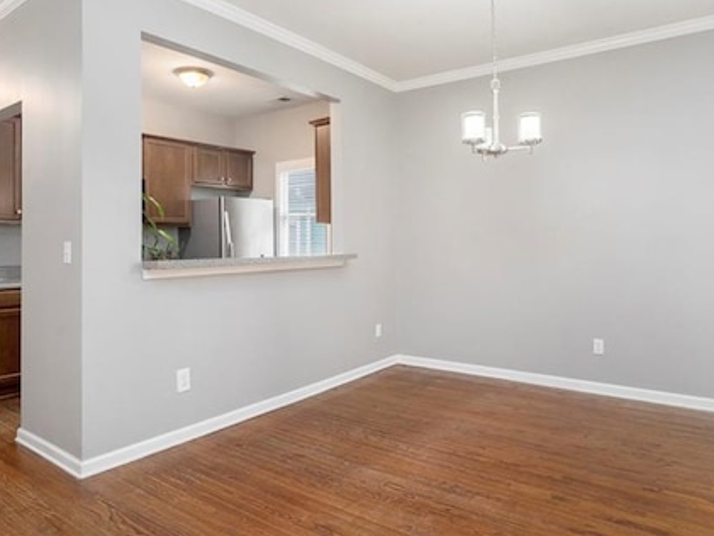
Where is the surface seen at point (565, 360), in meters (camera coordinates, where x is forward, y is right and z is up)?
(4.34, 1.70, -0.74)

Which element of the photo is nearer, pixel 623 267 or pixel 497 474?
pixel 497 474

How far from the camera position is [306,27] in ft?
12.2

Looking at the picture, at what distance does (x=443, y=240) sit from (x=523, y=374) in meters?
1.37

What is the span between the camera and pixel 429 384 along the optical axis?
4508 millimetres

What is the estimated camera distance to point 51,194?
9.38 feet

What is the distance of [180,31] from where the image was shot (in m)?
3.08

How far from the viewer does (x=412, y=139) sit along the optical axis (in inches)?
200

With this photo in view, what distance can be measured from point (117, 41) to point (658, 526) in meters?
3.52

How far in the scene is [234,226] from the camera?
570 cm

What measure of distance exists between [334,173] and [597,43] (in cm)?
233

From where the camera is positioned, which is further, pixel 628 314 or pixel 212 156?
pixel 212 156

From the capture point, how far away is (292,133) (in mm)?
6159

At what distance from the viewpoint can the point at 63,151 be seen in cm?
276

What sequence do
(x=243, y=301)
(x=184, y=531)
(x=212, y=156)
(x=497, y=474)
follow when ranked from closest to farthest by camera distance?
(x=184, y=531) → (x=497, y=474) → (x=243, y=301) → (x=212, y=156)

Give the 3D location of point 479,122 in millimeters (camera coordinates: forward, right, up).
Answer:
(2877, 681, 814)

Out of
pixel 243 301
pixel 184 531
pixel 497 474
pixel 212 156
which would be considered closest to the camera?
pixel 184 531

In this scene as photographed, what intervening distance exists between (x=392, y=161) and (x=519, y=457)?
9.96 ft

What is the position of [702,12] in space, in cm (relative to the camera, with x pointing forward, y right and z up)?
(352, 237, 176)

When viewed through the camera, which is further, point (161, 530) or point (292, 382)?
point (292, 382)

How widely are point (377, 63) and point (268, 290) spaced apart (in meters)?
2.26

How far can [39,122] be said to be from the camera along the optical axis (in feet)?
9.59

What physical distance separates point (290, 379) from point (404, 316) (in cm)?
160
